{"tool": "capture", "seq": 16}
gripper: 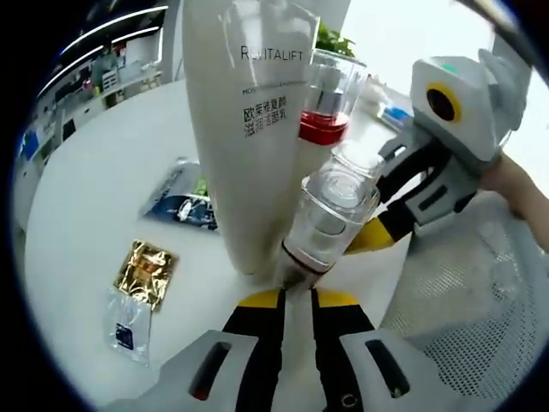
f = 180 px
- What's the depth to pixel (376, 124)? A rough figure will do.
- That's 52 cm.
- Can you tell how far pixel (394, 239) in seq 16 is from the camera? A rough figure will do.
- The depth is 11 cm.
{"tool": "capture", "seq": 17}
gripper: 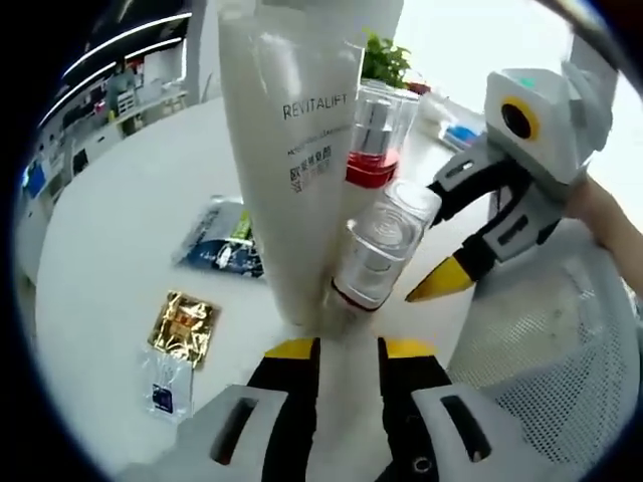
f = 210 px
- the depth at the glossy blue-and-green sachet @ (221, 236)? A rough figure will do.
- The glossy blue-and-green sachet @ (221, 236) sits about 21 cm away.
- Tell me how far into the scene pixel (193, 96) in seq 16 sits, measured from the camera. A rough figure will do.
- That's 3 cm.
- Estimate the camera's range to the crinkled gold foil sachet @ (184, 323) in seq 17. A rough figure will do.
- Its depth is about 14 cm.
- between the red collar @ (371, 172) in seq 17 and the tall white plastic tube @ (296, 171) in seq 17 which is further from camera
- The red collar is further.
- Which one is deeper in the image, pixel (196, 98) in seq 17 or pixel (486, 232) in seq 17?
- pixel (196, 98) in seq 17
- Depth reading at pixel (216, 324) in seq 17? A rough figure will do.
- It's 15 cm away.
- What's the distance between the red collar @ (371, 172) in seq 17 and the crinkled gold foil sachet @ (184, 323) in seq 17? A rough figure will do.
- ~19 cm
